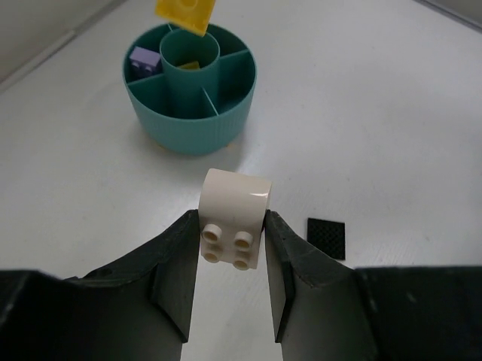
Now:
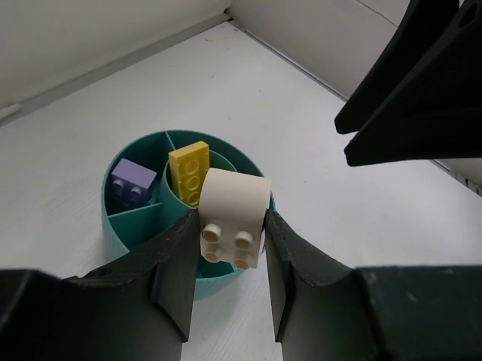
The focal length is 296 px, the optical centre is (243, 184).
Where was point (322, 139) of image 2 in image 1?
[339, 23]
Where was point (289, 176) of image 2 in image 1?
[298, 61]
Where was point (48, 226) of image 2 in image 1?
[104, 112]
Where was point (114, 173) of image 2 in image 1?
[131, 57]
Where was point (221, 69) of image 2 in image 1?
out of view
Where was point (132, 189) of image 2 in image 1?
[145, 68]
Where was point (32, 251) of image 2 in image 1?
[96, 128]
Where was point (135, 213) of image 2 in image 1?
[147, 82]
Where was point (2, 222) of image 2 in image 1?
[76, 112]
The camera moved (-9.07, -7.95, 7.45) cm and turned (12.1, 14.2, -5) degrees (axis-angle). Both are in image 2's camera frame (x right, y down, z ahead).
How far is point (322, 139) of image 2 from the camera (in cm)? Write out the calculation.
In image 1: (339, 23)
Lens distortion: small
Corrected for the turn = (339, 23) rotated by (-12.1, -14.2, 5) degrees = (267, 107)
Disparity in x = 267 − 322 = -55 px
Pixels from centre = 267 − 243 = 24 px
Depth = (focal length × move right − pixels from centre × move ahead) ÷ disparity = (296 × (-9.07) − 24 × 7.45) ÷ (-55) = (-2684.72 − 178.8) ÷ (-55) = -2863.52 ÷ (-55) = 52.1 cm
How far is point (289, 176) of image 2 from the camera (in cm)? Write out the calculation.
In image 1: (298, 61)
Lens distortion: small
Corrected for the turn = (298, 61) rotated by (-12.1, -14.2, 5) degrees = (230, 133)
Disparity in x = 230 − 289 = -59 px
Pixels from centre = 230 − 243 = -13 px
Depth = (focal length × move right − pixels from centre × move ahead) ÷ disparity = (296 × (-9.07) − (-13) × 7.45) ÷ (-59) = (-2684.72 − (-96.85)) ÷ (-59) = -2587.87 ÷ (-59) = 43.9 cm
